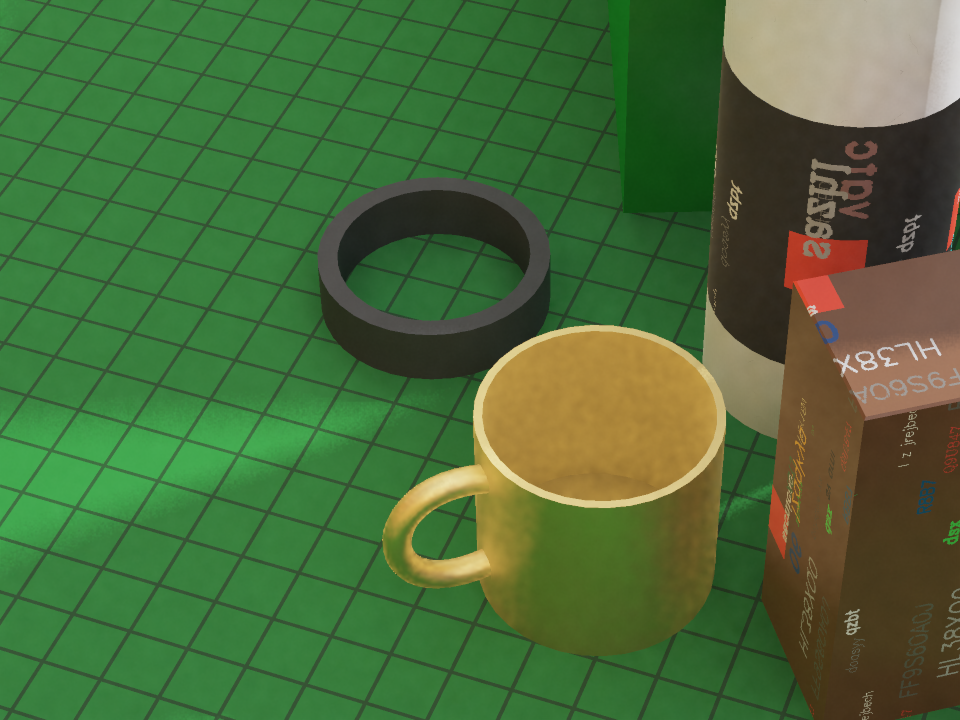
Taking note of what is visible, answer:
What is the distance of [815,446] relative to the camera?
761 mm

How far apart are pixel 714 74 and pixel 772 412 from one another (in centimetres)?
14.2

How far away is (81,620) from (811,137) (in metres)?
0.306

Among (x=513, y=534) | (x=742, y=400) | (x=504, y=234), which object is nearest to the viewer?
(x=513, y=534)

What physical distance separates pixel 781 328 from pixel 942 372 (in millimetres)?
158

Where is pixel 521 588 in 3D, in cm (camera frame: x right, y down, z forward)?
(1.4, 7.8, 83.4)

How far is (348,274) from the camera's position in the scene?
984 mm

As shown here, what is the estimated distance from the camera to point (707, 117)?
3.189ft

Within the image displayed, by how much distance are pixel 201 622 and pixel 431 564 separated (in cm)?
8.7

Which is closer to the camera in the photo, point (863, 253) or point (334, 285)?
point (863, 253)

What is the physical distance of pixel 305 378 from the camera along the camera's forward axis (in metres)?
0.943

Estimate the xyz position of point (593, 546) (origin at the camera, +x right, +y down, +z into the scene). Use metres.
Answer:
(0.038, 0.062, 0.804)

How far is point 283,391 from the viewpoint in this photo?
3.079 ft

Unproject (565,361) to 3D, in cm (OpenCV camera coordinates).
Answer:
(3.0, 0.1, 85.6)

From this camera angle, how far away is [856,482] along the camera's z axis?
728 mm

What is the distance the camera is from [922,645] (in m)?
0.796

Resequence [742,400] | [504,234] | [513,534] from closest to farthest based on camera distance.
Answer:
[513,534] → [742,400] → [504,234]

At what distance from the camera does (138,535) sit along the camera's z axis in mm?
888

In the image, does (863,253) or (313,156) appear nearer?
(863,253)

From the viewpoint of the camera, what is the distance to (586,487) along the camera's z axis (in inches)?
35.24

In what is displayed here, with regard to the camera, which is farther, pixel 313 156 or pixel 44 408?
pixel 313 156

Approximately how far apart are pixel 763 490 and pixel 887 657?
0.384 feet

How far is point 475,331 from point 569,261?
77 mm
